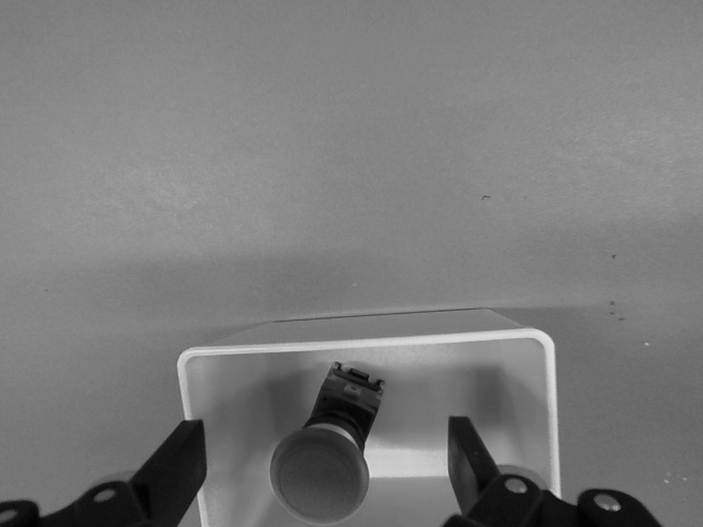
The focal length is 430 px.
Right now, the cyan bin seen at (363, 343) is 4 cm from the gripper tips.
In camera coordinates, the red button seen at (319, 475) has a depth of 16 cm.
